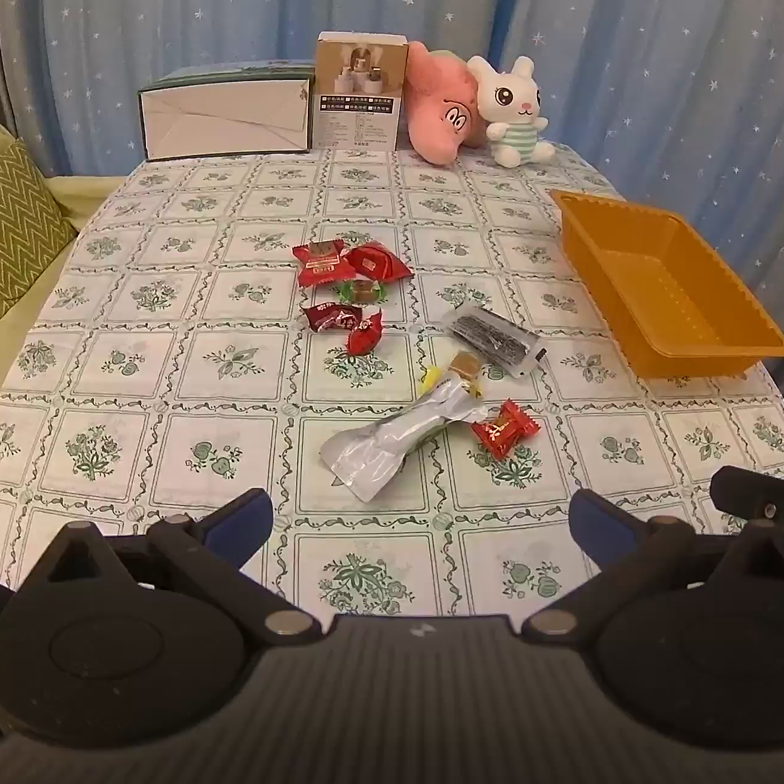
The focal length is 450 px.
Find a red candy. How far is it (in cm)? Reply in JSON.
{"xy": [512, 425], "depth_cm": 31.1}
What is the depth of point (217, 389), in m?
0.317
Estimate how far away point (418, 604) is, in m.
0.240
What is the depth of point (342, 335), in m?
0.370
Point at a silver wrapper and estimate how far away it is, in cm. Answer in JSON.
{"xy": [367, 455], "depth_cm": 28.3}
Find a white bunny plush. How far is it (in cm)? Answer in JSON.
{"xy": [509, 99], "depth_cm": 57.5}
